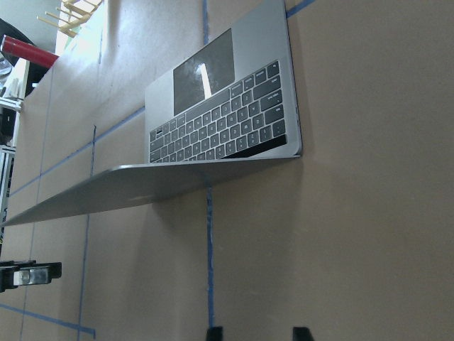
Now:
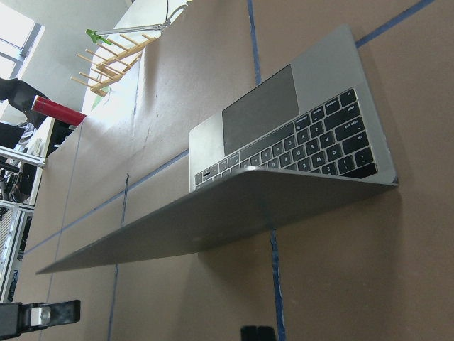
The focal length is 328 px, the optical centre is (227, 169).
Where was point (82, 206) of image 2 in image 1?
[57, 153]
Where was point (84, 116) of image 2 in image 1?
[56, 57]
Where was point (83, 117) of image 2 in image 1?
[55, 59]
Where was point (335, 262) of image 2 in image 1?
[252, 217]
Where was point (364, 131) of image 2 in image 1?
[281, 103]
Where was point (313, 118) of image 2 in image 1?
[245, 87]
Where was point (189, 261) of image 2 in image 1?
[145, 210]
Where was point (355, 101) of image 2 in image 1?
[278, 74]
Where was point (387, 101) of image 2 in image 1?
[304, 75]
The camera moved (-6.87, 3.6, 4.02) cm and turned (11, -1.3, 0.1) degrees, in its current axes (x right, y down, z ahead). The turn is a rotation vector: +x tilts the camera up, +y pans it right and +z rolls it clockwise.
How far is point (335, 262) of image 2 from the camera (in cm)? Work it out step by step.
In image 1: (252, 217)
Lens distortion: small
With the camera's turn undone = (252, 217) rotated by (-11, 1.3, -0.1) degrees = (261, 284)
Parallax in x = 261 - 335 = -74 px
Pixels from centre = 261 - 227 = 34 px
Depth = (focal length * move right - pixels from centre * move ahead) / parallax = (328 * (-6.87) - 34 * 4.02) / (-74) = (-2253.36 - 136.68) / (-74) = -2390.04 / (-74) = 32.3 cm
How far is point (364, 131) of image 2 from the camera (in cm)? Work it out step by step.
In image 1: (281, 103)
Lens distortion: small
With the camera's turn undone = (281, 103) rotated by (-11, 1.3, -0.1) degrees = (287, 167)
Parallax in x = 287 - 364 = -77 px
Pixels from centre = 287 - 227 = 60 px
Depth = (focal length * move right - pixels from centre * move ahead) / parallax = (328 * (-6.87) - 60 * 4.02) / (-77) = (-2253.36 - 241.2) / (-77) = -2494.56 / (-77) = 32.4 cm
